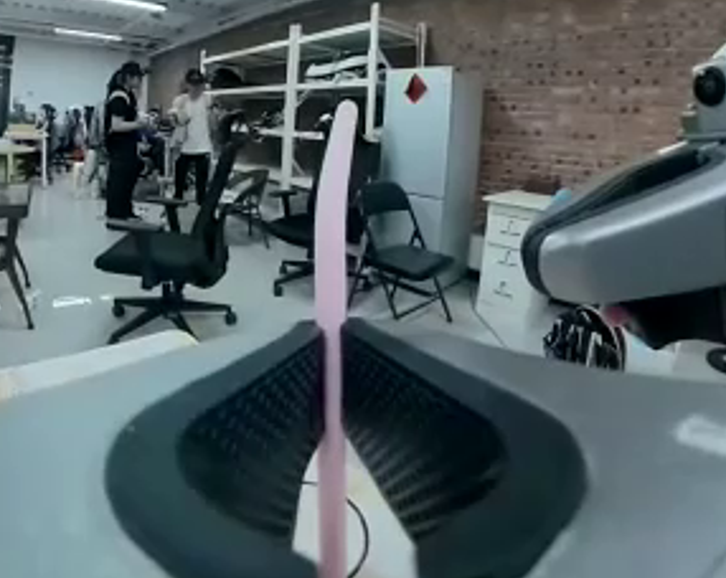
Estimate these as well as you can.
Prompt: Depth of the point at 79,13 from the viewer? (Unit: meters) Number only.
Response: 3.68

Prompt: Quick check: how far is the point at 331,67 from the point at 87,239? (Unit: meters) Number only.
Response: 2.61

Prompt: What's the camera's distance to the point at 475,67? (Unit: meters) Number only.
Response: 2.58

Prompt: Now find how far the point at 475,67 is from the point at 557,64. (Unit: meters) Number only.
Response: 0.64

